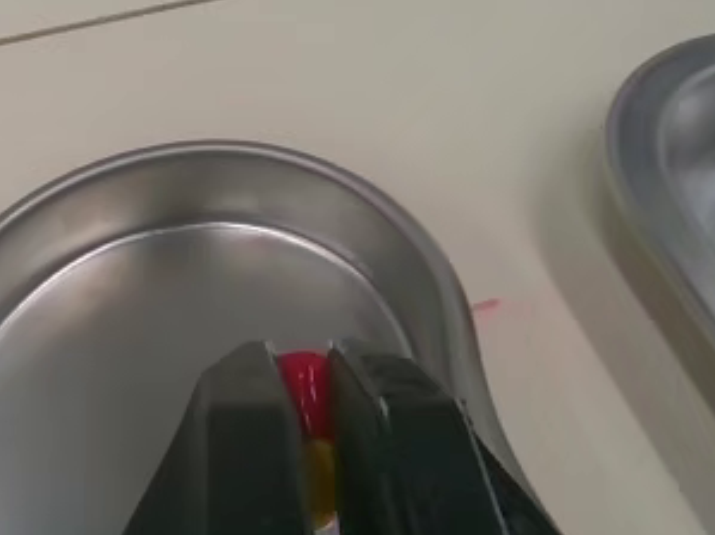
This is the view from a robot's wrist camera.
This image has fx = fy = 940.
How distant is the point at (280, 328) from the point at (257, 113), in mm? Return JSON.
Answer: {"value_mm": 68}
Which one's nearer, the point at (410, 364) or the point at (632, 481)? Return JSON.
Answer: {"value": "point at (410, 364)"}
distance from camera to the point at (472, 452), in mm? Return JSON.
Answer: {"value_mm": 75}
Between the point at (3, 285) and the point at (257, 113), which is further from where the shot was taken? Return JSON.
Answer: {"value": "point at (257, 113)"}
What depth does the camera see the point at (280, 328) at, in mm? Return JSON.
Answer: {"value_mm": 196}
